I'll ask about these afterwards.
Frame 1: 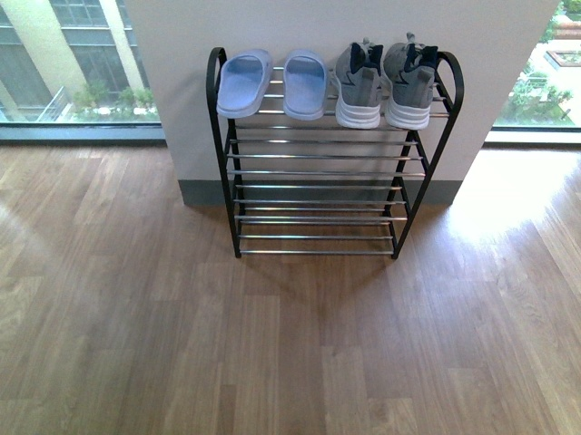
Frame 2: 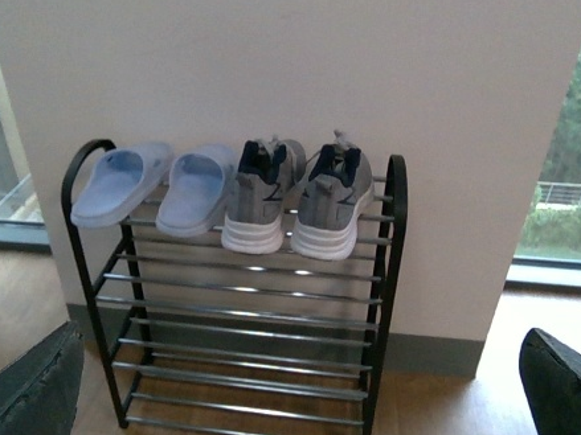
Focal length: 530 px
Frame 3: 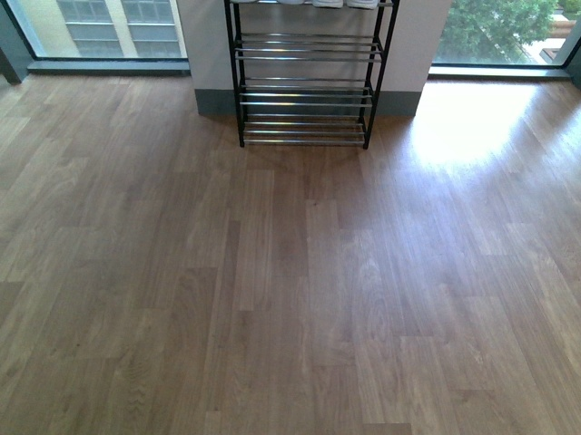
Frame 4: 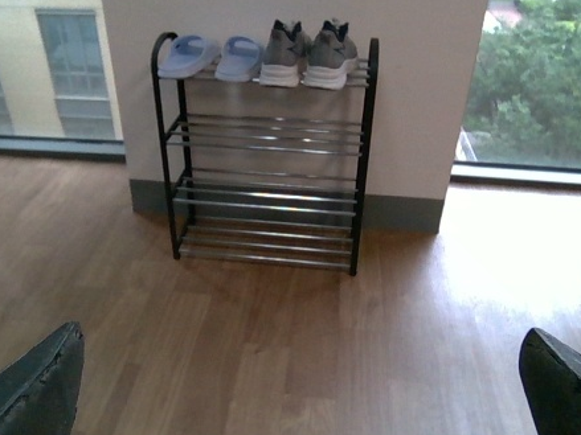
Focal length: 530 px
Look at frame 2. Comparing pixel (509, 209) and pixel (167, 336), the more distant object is pixel (167, 336).
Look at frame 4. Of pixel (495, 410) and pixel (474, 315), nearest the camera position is pixel (495, 410).
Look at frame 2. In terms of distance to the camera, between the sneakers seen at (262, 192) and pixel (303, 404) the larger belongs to pixel (303, 404).
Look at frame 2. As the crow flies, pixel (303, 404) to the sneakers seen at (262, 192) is 59.0 cm.
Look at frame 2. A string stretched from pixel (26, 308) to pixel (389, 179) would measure 106.9 cm.
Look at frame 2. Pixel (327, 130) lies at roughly 81.4 cm from the camera.
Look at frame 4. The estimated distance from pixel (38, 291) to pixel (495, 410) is 115.1 cm.
